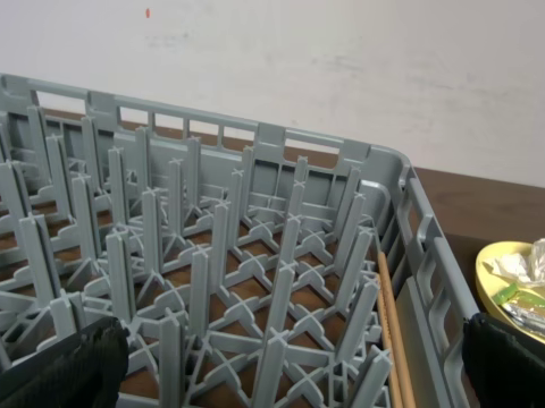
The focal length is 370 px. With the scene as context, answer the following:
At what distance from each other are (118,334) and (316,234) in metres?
0.297

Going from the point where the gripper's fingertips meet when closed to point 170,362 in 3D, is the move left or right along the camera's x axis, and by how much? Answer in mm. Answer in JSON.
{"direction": "left", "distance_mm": 56}

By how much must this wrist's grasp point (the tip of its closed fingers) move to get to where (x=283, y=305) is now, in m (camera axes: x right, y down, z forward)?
(0.003, 0.030, 0.138)

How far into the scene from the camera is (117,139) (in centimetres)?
40.0

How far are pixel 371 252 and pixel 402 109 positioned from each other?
0.957 ft

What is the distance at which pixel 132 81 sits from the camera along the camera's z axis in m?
0.545

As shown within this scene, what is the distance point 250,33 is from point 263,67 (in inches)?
1.92

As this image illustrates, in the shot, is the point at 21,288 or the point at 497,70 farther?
the point at 497,70

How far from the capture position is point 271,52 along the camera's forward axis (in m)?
0.528

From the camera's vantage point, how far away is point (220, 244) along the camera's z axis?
295 millimetres

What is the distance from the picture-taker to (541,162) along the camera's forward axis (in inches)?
23.86

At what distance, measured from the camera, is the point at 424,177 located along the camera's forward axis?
1.927 ft

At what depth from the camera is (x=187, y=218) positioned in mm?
389

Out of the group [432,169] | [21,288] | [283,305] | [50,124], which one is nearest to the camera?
[283,305]

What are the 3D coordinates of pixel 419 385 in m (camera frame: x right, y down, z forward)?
(0.094, 0.116, 0.228)

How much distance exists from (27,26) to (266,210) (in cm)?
41.6

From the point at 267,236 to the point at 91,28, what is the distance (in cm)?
38.5

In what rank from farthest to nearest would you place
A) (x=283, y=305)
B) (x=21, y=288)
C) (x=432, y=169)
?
(x=432, y=169) → (x=21, y=288) → (x=283, y=305)

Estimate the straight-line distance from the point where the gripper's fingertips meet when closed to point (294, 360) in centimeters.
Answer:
19.1

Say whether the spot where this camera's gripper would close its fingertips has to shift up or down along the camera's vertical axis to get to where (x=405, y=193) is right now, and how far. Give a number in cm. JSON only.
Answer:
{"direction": "up", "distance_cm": 4.4}

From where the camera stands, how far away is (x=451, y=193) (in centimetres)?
55.4

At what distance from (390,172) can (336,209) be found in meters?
0.071

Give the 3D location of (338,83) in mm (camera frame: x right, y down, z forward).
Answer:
(100, -181, 548)

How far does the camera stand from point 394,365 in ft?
0.833

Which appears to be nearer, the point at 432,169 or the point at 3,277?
the point at 3,277

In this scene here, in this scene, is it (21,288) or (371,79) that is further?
(371,79)

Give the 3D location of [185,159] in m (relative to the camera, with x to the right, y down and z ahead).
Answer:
(-0.093, -0.048, 0.404)
